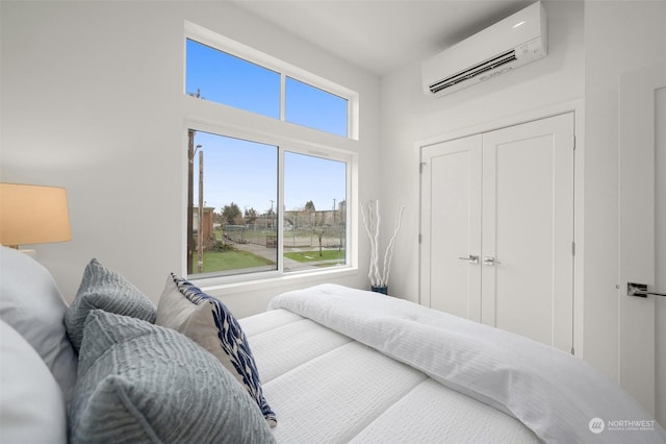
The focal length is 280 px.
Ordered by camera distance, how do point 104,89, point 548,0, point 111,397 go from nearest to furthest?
point 111,397 < point 104,89 < point 548,0

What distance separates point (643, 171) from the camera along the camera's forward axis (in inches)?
59.7

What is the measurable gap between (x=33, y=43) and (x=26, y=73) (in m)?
0.19

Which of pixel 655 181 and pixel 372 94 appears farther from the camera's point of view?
pixel 372 94

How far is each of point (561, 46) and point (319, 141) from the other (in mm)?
2112

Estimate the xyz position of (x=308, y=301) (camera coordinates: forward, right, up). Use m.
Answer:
(1.62, -0.14, -0.46)

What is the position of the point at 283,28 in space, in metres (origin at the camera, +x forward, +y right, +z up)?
(2.64, -0.46, 1.81)

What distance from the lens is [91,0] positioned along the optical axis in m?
1.78

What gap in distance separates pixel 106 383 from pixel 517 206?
274 cm

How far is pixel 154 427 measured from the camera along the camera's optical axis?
1.24 feet

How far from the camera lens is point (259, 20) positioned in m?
2.51

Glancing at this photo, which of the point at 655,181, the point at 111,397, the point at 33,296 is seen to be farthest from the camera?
the point at 655,181

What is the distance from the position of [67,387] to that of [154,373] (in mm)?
394

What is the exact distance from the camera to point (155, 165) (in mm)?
2023

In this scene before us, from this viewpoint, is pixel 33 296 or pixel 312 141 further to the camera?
pixel 312 141

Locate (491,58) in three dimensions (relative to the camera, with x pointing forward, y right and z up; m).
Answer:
(2.34, 1.32, 1.35)

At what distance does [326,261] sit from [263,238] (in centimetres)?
83

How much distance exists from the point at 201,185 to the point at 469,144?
2.47 m

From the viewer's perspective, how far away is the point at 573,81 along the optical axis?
6.83 feet

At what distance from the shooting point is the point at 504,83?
2449 millimetres

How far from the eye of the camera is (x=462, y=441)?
0.74m

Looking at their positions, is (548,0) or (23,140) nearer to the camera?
(23,140)

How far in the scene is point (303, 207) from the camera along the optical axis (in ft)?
10.2
